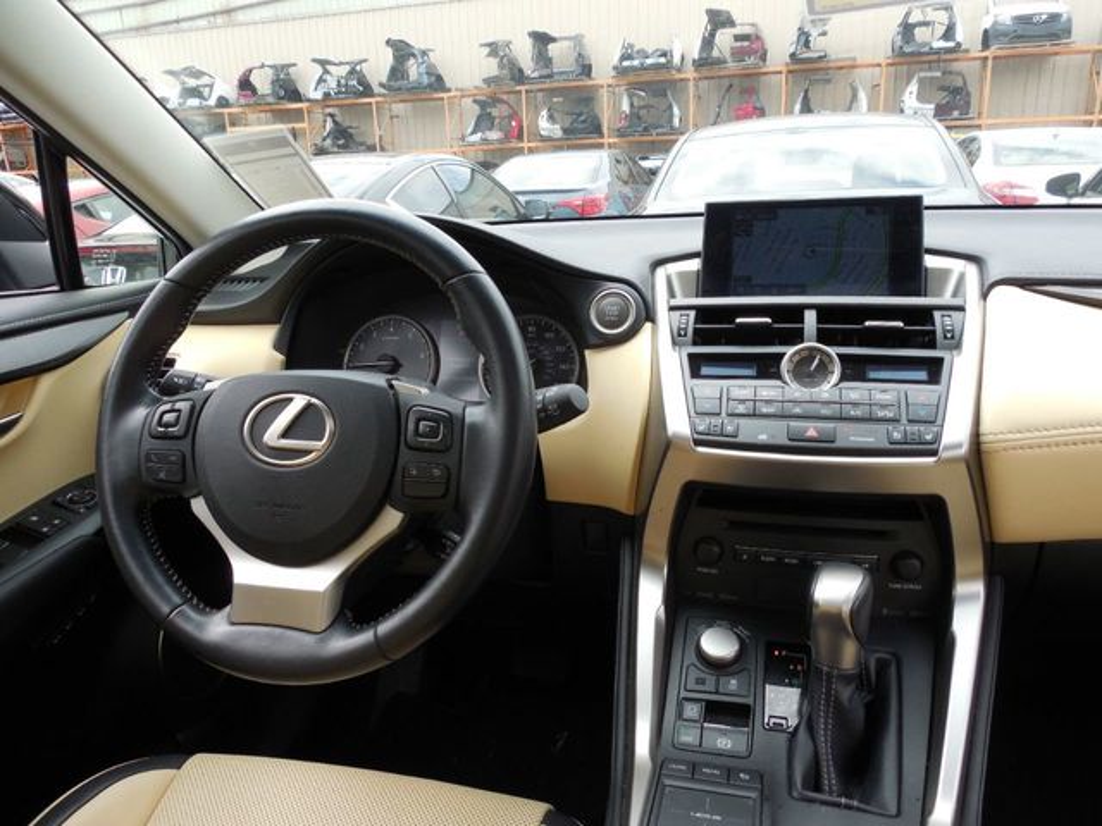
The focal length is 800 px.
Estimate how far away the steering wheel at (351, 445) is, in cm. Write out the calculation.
Edges: (321, 198), (321, 685)
Real span ≈ 38.6 cm
Apparent span = 685 − 198 = 487 px
Depth = focal length × real span ÷ apparent span = 800 × 38.6 ÷ 487 = 63.4 cm
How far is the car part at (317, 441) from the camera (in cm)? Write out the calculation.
Edges: (320, 198), (320, 683)
Real span ≈ 38.5 cm
Apparent span = 683 − 198 = 485 px
Depth = focal length × real span ÷ apparent span = 800 × 38.5 ÷ 485 = 63.5 cm
